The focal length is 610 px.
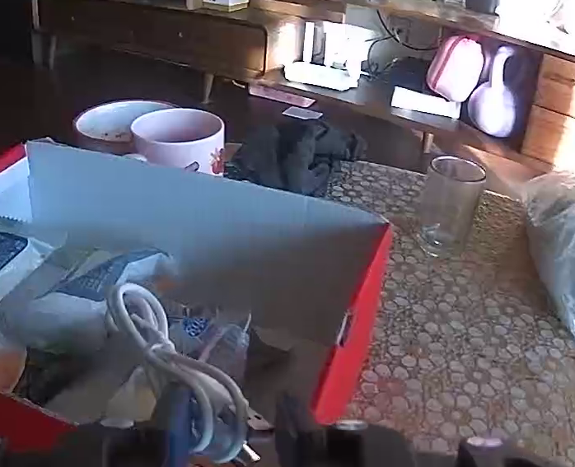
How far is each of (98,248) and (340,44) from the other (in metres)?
1.70

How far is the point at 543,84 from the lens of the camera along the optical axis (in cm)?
151.4

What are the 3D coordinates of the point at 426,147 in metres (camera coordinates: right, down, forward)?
(0.449, -0.279, 1.942)

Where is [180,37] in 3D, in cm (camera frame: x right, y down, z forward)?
(-36.6, -69.2, 206.7)

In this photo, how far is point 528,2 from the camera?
173.2cm

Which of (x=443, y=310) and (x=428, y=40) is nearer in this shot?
(x=443, y=310)

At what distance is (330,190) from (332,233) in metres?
0.25

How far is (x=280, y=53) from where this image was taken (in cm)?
198.7

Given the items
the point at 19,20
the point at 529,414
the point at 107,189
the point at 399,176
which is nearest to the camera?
the point at 529,414

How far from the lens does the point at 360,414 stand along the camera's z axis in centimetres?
38.0

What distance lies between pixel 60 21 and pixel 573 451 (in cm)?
247.7

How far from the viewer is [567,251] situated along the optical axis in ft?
1.51

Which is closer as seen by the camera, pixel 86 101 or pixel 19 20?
pixel 86 101

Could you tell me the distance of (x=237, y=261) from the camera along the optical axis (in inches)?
16.58

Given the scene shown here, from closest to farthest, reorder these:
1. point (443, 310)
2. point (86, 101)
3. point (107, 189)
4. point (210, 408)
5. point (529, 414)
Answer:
point (210, 408)
point (529, 414)
point (107, 189)
point (443, 310)
point (86, 101)

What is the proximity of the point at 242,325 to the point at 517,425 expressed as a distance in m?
0.21

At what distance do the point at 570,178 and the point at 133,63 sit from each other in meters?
2.25

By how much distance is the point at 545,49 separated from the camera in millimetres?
1488

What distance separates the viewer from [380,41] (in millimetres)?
2016

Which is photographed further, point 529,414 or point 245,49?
point 245,49

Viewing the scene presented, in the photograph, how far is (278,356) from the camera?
41.2cm

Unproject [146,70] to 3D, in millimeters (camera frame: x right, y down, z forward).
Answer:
(-573, -675, 2427)

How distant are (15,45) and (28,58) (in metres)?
0.12
